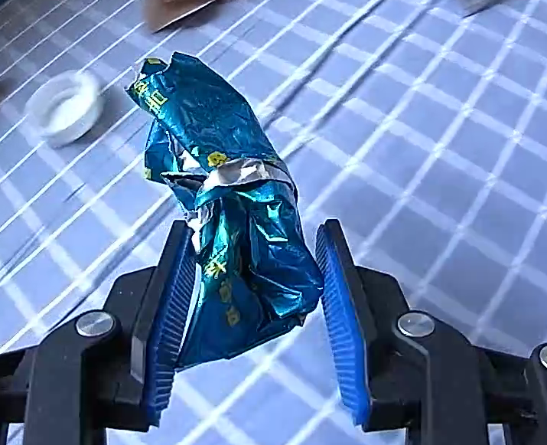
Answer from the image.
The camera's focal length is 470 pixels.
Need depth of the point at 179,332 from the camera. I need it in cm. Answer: I'd say 10.1 cm.
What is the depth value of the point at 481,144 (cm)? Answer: About 18.5 cm from the camera.
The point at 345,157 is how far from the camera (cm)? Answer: 19.1 cm from the camera.
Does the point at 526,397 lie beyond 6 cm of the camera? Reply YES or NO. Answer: YES
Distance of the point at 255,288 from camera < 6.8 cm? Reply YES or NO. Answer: NO
